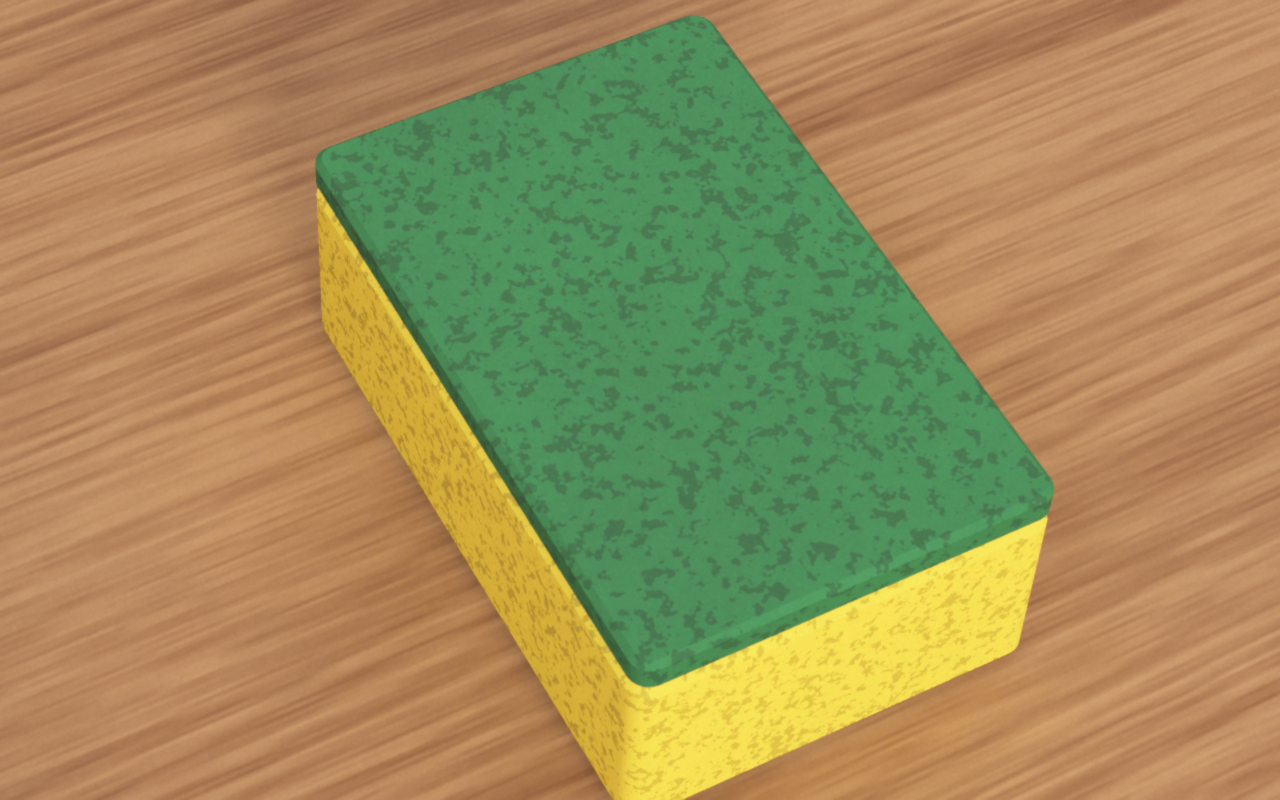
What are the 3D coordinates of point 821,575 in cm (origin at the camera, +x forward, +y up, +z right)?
(47.1, -2.4, 2.4)

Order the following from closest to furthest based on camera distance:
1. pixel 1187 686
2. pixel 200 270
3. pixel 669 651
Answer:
pixel 669 651, pixel 1187 686, pixel 200 270

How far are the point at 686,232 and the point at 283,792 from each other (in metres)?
0.098

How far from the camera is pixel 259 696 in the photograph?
1.651 feet

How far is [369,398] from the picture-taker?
1.747 ft

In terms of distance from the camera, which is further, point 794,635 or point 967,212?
point 967,212

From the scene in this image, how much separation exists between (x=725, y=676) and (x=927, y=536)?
0.109 ft

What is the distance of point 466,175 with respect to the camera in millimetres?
512

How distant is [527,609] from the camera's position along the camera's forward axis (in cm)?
49.7

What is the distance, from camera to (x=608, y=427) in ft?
1.590

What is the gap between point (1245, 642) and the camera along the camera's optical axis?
0.516 meters

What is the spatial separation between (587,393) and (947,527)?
5.4 cm

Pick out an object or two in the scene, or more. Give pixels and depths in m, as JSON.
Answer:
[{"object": "sponge", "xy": [676, 408], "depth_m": 0.487}]

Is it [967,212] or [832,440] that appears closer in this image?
[832,440]

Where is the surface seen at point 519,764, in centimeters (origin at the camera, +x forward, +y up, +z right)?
(49.8, -5.2, -1.7)

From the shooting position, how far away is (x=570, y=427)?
484mm

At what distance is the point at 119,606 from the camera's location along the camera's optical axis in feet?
1.678

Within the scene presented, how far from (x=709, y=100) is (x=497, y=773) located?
105 mm
